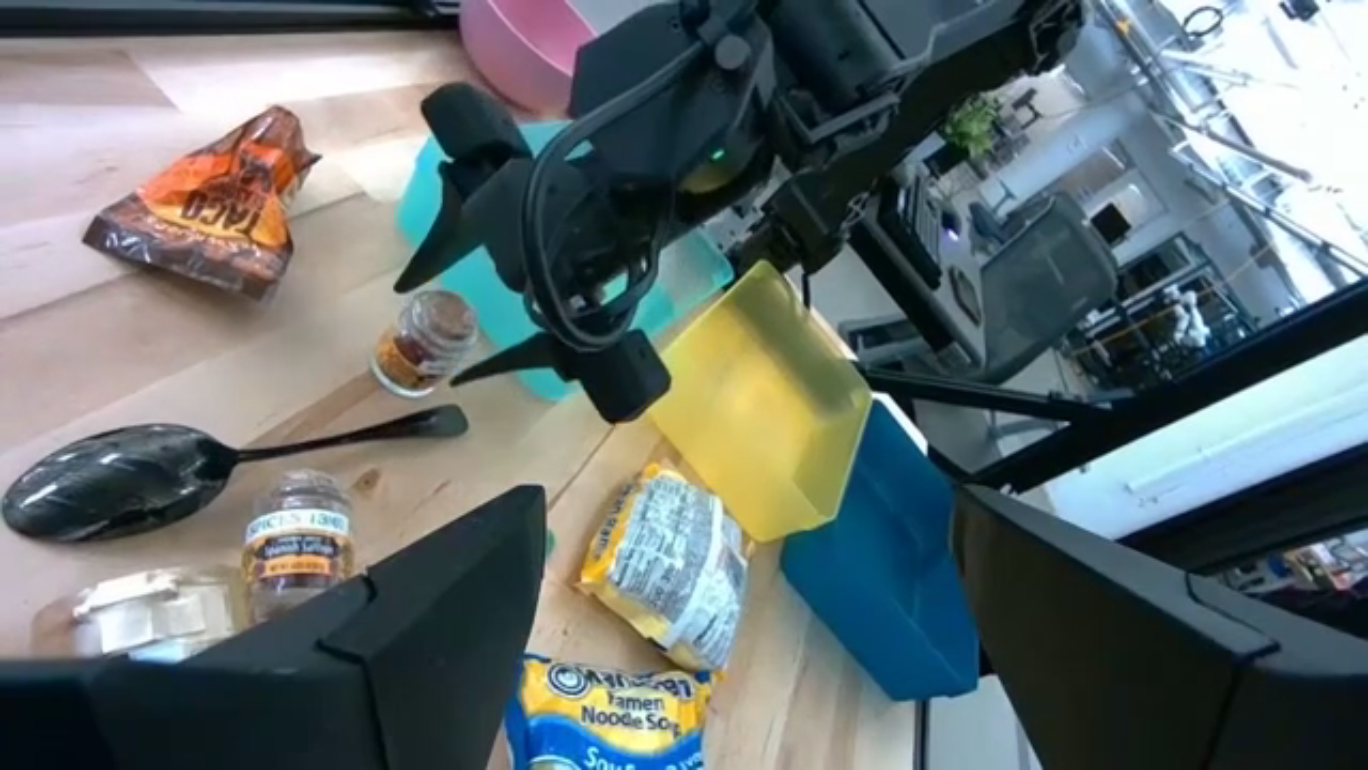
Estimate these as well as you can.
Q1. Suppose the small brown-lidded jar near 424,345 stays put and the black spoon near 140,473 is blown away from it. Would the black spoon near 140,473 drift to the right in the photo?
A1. no

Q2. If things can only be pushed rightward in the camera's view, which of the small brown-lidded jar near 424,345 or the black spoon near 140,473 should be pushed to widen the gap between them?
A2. the small brown-lidded jar

